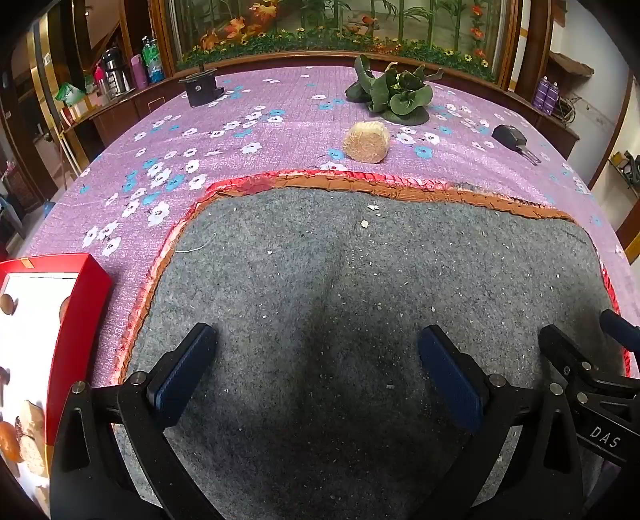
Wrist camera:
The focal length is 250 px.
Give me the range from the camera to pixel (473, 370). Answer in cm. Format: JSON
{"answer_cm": 6.7}

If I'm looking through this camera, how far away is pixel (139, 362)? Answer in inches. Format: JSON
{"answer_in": 3.9}

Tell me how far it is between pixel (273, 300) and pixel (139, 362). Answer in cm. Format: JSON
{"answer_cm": 8.4}

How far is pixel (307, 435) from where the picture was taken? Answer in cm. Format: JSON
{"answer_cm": 8.5}

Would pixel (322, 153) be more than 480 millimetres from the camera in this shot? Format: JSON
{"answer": false}

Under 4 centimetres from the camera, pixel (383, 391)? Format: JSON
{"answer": false}

